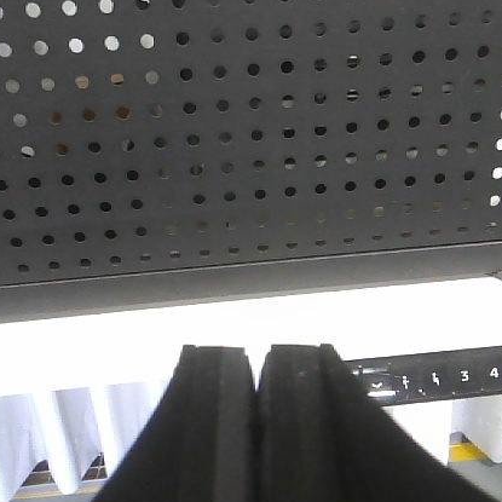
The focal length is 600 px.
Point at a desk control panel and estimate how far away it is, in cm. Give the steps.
Location: (440, 379)
Edge pixels: (428, 353), (432, 400)
Apparent span = sqrt((432 - 428)**2 + (400 - 353)**2) = 47 px
True span ~ 2.6 cm
Depth = focal length * true span / apparent span = 600 * 2.6 / 47 = 33.2 cm
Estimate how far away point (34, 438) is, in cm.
125.9
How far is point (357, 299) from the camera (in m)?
0.345
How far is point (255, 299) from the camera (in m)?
0.346
